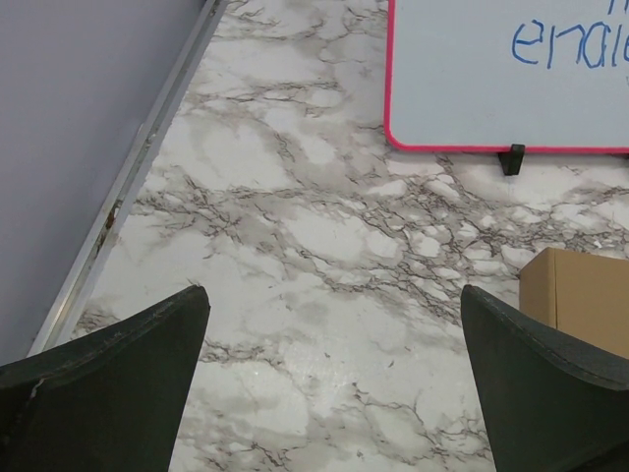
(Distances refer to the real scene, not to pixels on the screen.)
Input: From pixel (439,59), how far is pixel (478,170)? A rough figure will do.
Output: about 121 millimetres
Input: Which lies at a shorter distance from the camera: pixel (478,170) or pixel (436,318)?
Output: pixel (436,318)
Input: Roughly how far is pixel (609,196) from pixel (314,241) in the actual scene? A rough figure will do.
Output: about 313 millimetres
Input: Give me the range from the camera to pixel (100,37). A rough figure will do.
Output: about 428 millimetres
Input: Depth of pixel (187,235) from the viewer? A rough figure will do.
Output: about 417 millimetres
